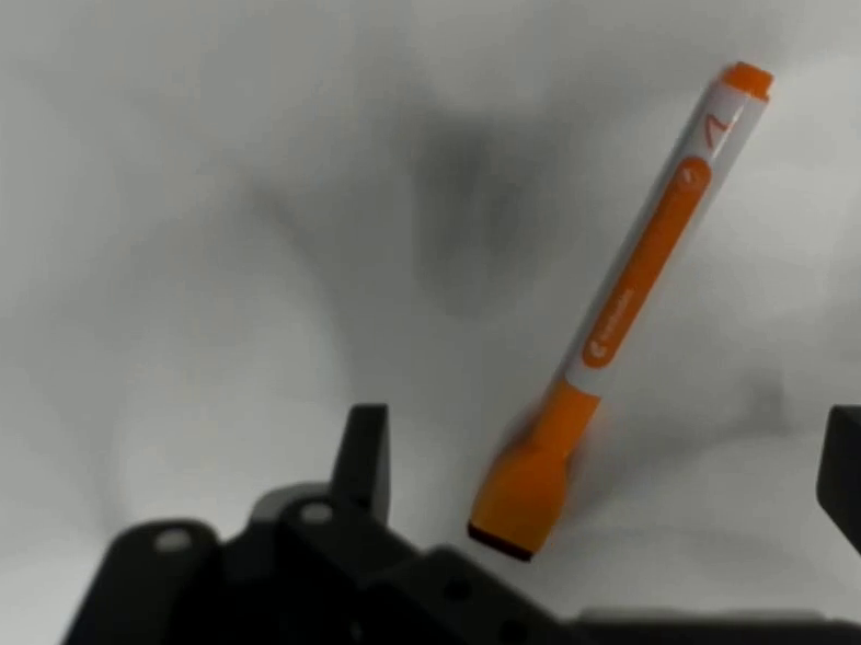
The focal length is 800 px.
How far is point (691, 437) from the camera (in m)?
0.184
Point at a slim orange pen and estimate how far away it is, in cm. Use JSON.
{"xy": [520, 496], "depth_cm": 17.7}
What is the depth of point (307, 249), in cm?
17.9
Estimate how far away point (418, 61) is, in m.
0.164
